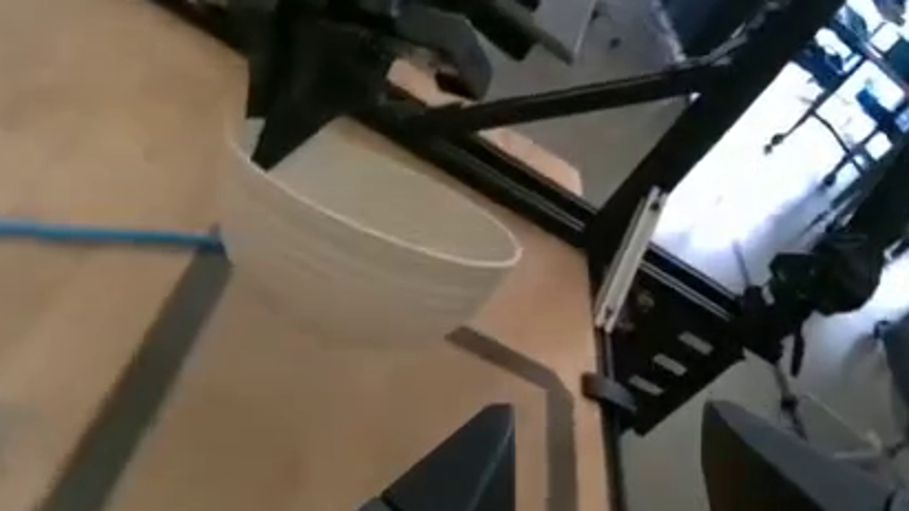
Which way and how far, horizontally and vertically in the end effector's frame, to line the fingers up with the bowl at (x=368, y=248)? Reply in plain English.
To center the bowl at (x=368, y=248) on the tool axis, the gripper moves 0.078 metres to the left and 0.021 metres down.
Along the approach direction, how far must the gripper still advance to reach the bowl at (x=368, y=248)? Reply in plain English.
For the fingertips to be even with the bowl at (x=368, y=248), the arm must advance 0.174 metres.
